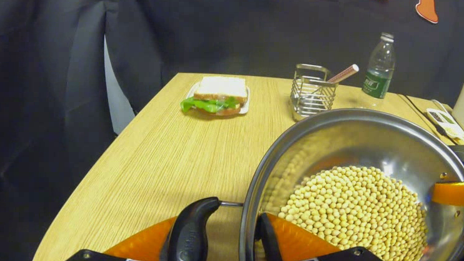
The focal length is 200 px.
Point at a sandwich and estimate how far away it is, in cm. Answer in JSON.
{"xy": [220, 97], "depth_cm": 38.3}
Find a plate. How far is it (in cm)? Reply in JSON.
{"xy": [245, 108], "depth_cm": 40.2}
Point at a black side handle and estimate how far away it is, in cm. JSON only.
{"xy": [189, 236], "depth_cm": 9.1}
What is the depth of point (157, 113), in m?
0.419
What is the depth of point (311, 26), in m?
0.503
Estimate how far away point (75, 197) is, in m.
0.222
